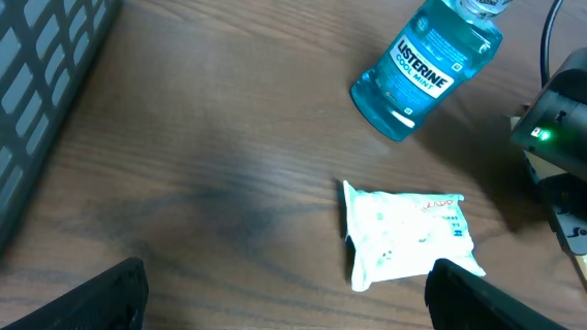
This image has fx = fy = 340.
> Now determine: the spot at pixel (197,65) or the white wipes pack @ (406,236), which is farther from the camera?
the spot at pixel (197,65)
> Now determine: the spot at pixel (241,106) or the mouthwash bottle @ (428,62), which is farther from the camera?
the spot at pixel (241,106)
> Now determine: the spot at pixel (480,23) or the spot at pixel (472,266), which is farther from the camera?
the spot at pixel (472,266)
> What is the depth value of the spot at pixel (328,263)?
approximately 10.6 inches
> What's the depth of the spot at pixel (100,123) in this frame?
approximately 10.3 inches
